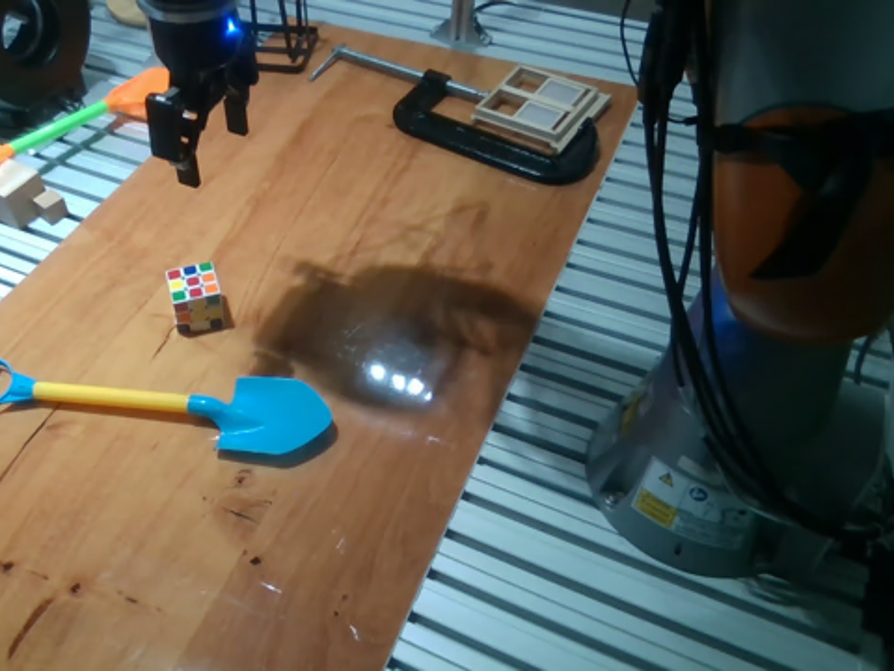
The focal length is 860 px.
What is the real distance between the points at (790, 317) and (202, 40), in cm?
48.6
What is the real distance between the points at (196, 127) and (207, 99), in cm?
2.6
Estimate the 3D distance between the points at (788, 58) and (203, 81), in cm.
46.6
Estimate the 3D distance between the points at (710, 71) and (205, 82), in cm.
41.9
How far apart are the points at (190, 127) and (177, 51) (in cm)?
7.1
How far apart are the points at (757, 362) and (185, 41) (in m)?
0.496
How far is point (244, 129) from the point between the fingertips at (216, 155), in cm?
4.4
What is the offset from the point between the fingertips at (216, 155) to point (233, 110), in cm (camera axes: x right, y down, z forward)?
1.5, -4.6, 0.9
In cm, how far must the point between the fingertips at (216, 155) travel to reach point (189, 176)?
5.9
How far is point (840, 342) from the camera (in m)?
0.505
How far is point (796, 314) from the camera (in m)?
0.504
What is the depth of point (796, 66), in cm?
46.2
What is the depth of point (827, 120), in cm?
46.1
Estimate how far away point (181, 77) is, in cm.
73.1
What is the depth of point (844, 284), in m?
0.484
